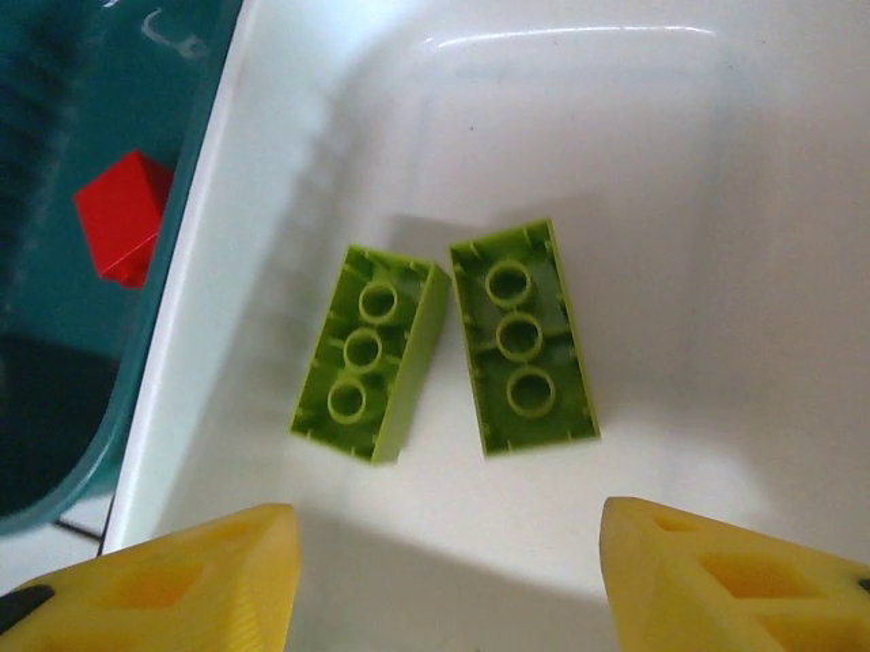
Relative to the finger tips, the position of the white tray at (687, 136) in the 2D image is higher.
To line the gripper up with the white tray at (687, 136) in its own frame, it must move 5 centimeters up.
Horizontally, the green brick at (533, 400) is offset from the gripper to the right.
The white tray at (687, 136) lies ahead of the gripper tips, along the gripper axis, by 11 centimeters.
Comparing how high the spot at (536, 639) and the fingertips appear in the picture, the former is lower.
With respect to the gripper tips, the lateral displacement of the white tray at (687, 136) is 8 centimeters right.
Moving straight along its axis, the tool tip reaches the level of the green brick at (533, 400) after 6 centimeters.
